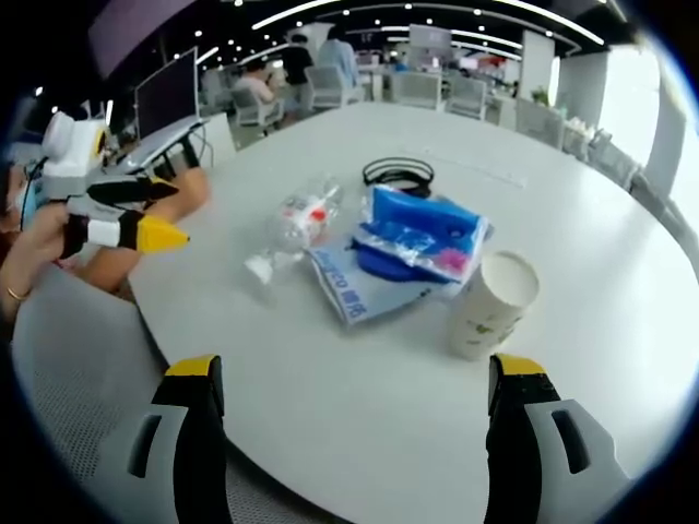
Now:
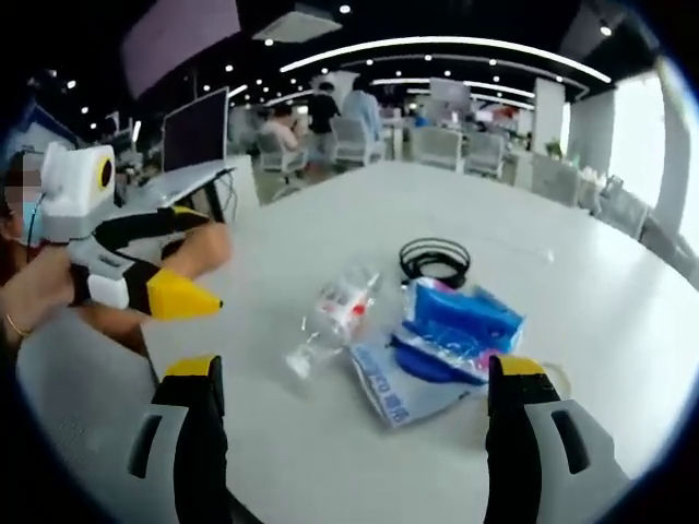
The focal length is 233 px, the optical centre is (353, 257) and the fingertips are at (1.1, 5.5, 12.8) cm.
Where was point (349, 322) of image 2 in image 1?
[308, 226]
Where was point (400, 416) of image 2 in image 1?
[357, 311]
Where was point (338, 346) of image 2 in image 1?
[298, 250]
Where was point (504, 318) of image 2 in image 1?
[462, 215]
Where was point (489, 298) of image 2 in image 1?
[450, 203]
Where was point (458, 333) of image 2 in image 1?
[417, 232]
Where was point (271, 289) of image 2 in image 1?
[242, 215]
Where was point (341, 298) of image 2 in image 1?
[299, 205]
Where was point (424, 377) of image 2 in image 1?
[384, 276]
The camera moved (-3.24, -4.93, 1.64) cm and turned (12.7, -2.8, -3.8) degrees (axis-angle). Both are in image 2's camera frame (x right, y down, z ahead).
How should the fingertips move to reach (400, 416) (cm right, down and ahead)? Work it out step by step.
Same point in image 1: (357, 311)
Lens distortion: too large to triangulate
Depth by eye: about 16.6 cm
Right of the camera: about 4.1 cm
Down from the camera: about 13.9 cm
Offset = (right, down, depth) - fingertips = (4.1, 13.9, 16.6) - (1.1, 5.5, 12.8) = (3.0, 8.4, 3.8) cm
Between the fingers? no
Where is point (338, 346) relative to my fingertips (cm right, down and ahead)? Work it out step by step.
Same point in image 1: (298, 250)
Lens distortion: too large to triangulate
Depth by eye: about 23.5 cm
Right of the camera: about -1.7 cm
Down from the camera: about 9.5 cm
Offset = (right, down, depth) - fingertips = (-1.7, 9.5, 23.5) - (1.1, 5.5, 12.8) = (-2.8, 4.0, 10.7) cm
Between the fingers? no
